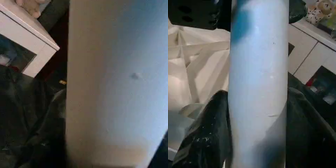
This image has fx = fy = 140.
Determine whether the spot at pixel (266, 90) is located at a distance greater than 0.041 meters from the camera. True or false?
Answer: true
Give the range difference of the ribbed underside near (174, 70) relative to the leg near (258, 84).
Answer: The depth of the ribbed underside near (174, 70) minus the depth of the leg near (258, 84) comes out to 0.229 meters.
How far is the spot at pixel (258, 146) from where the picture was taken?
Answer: Judging by eye, the spot at pixel (258, 146) is 0.082 meters from the camera.
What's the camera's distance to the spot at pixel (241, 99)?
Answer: The spot at pixel (241, 99) sits 0.084 meters from the camera.
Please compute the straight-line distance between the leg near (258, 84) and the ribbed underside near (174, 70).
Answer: distance from the leg near (258, 84) to the ribbed underside near (174, 70) is roughly 0.294 meters
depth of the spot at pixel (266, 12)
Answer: Along the camera's viewing axis, the spot at pixel (266, 12) is 0.083 meters out.
